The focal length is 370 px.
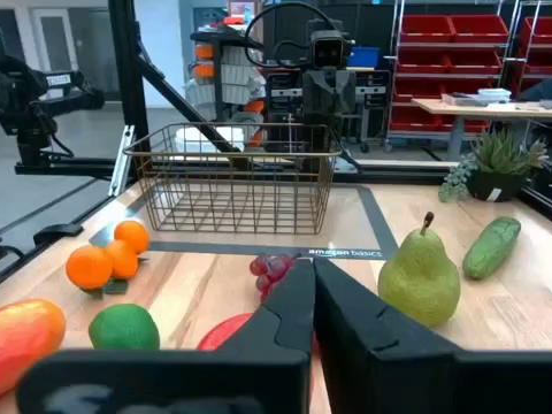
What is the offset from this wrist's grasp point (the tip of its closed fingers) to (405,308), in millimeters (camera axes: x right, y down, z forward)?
(104, 70, 216)

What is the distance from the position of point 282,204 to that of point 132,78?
0.37m

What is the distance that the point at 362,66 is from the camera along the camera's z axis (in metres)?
4.08

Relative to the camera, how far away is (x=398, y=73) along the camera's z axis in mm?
4100

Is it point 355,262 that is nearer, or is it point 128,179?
point 355,262

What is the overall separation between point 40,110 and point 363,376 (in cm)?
87.0

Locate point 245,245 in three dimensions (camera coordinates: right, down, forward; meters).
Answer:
(-0.041, 0.051, 0.494)

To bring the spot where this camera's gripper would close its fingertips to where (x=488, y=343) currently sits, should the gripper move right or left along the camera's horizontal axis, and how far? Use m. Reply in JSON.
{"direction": "right", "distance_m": 0.176}

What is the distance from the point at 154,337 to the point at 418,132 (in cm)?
444.2

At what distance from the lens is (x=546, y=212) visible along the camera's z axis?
586mm

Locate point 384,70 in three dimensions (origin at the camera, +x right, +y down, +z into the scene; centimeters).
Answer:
(121.1, -152.0, 414.4)

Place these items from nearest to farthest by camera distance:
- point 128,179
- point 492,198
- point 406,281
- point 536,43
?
1. point 406,281
2. point 492,198
3. point 128,179
4. point 536,43

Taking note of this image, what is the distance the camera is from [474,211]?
23.96 inches

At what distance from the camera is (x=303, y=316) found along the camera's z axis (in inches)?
2.69

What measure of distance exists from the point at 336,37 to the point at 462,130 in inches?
98.86

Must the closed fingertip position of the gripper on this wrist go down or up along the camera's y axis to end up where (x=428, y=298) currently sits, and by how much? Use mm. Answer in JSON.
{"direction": "down", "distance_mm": 60}

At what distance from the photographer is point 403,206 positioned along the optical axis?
2.048ft

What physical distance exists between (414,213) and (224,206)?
30.9 centimetres

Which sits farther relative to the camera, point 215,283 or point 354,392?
point 215,283

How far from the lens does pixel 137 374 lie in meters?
0.03

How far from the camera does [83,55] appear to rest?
507.0cm

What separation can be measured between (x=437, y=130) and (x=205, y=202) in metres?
4.20

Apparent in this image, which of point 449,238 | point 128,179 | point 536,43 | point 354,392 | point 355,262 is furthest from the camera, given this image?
point 536,43

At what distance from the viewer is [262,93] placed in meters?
2.60

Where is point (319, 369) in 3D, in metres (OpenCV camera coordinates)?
(0.034, 0.129, 0.293)

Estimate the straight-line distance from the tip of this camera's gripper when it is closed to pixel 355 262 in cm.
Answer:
35.9

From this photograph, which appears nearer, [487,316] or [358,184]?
[487,316]
